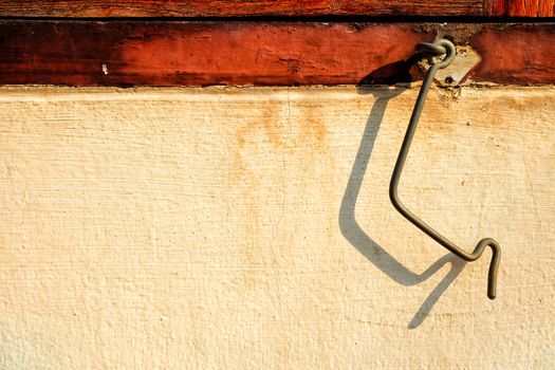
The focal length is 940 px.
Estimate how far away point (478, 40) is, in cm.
63.3
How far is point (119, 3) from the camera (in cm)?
61.8
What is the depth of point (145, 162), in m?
0.63
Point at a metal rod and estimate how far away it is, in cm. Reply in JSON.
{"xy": [404, 153], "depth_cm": 60.8}
